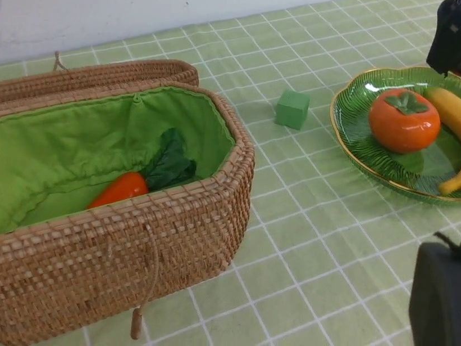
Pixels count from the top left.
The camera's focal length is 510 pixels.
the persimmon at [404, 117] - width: 0.081 m
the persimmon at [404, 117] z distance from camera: 0.569 m
